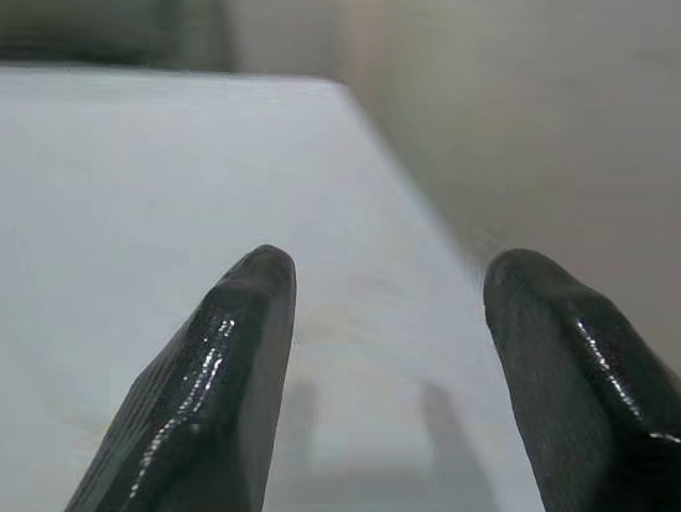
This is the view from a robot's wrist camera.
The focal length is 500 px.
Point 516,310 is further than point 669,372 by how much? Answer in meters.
0.023 metres farther.
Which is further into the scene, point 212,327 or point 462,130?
Point 462,130 is farther.
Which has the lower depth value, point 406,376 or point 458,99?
Should be point 406,376.
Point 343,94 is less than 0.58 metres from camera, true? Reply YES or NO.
NO
